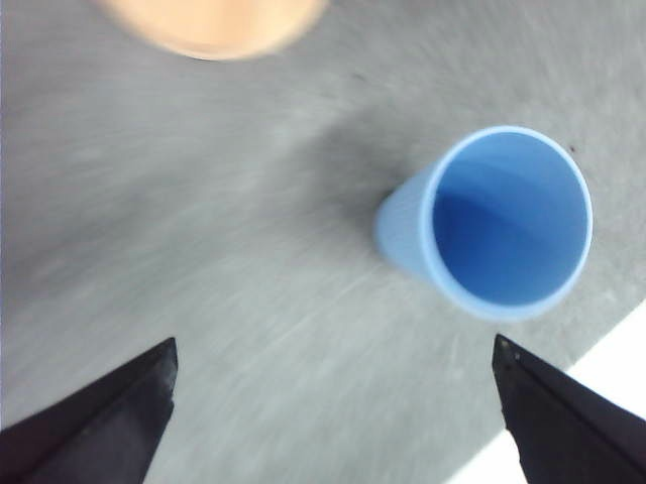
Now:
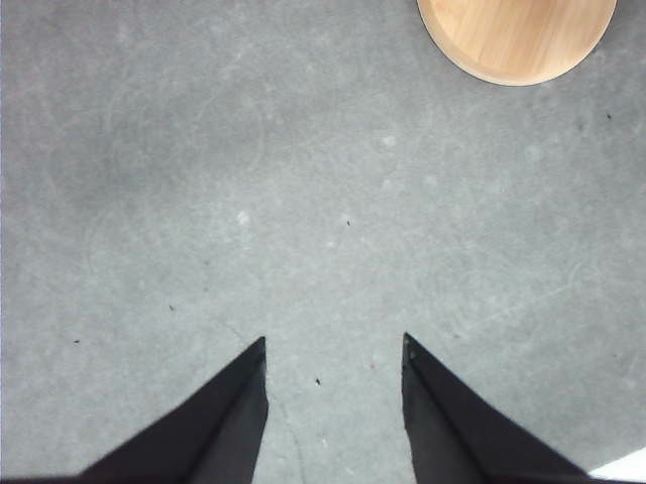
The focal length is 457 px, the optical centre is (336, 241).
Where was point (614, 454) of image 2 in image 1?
[463, 461]
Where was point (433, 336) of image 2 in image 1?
[209, 389]
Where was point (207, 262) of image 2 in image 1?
out of view
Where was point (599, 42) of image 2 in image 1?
out of view
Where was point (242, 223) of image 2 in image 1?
out of view
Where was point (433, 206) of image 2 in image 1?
[168, 225]
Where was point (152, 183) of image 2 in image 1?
out of view
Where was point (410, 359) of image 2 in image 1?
on the gripper
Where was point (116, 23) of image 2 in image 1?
out of view
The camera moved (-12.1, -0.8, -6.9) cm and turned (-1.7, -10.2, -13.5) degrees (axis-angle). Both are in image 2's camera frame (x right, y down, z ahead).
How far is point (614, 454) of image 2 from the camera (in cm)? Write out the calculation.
Match in image 1: (463, 461)
Lens distortion: small
Without the rotation = (463, 461) rotated by (1.7, 10.2, 13.5) degrees = (495, 491)
Disparity in x = 495 - 614 = -119 px
Pixels from centre = 495 - 336 = 159 px
Depth = (focal length * move right - pixels from centre * move ahead) / disparity = (457 * (-12.1) - 159 * (-6.9)) / (-119) = (-5529.7 - (-1097.1)) / (-119) = -4432.6 / (-119) = 37.2 cm
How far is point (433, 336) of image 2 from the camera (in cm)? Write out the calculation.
Match in image 1: (209, 389)
Lens distortion: small
Without the rotation = (209, 389) rotated by (1.7, 10.2, 13.5) degrees = (266, 346)
Disparity in x = 266 - 433 = -167 px
Pixels from centre = 266 - 336 = -70 px
Depth = (focal length * move right - pixels from centre * move ahead) / disparity = (457 * (-12.1) - (-70) * (-6.9)) / (-167) = (-5529.7 - 483) / (-167) = -6012.7 / (-167) = 36.0 cm
